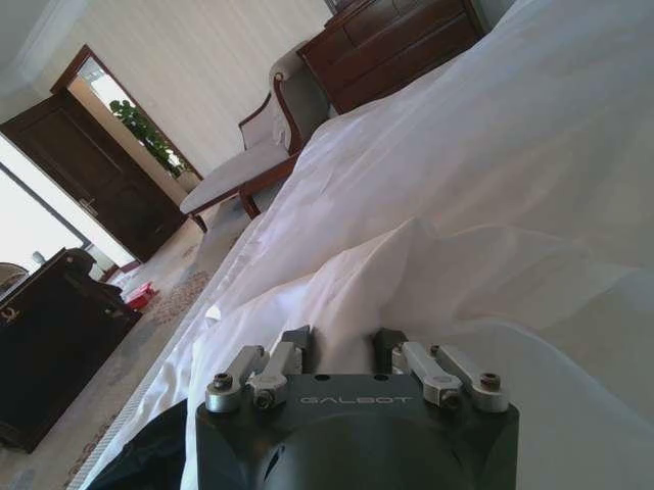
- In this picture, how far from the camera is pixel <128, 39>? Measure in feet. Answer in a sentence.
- I'd estimate 12 feet.
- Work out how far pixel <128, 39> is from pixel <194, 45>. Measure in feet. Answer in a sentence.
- It's about 2 feet.
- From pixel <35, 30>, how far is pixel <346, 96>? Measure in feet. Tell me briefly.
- Best guess: 10 feet.
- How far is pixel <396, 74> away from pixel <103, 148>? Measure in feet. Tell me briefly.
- About 12 feet.
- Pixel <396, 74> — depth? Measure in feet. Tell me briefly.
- Roughly 9 feet.
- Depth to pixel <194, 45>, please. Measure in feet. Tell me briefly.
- Roughly 12 feet.
